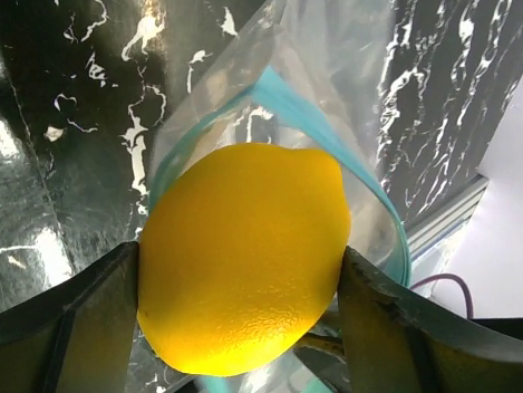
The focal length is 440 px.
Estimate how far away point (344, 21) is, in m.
0.249
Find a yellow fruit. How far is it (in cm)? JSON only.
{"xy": [242, 241], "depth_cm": 12.3}
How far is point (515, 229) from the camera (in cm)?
65.5
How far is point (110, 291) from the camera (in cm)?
10.5
